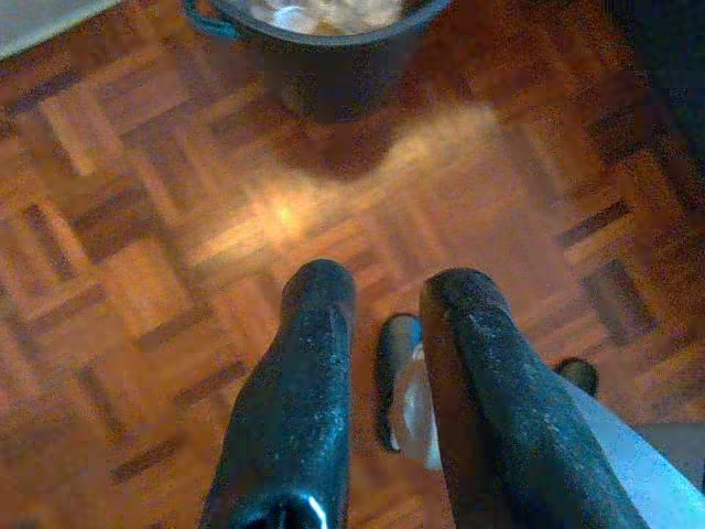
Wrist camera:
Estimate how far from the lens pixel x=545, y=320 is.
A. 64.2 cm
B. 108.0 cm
A
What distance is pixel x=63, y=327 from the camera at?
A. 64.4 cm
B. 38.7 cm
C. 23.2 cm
A
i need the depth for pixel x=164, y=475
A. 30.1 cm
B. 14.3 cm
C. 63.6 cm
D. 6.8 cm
C
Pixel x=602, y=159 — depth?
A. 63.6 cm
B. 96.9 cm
A
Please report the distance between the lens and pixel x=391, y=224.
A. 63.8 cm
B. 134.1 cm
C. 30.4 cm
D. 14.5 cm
A
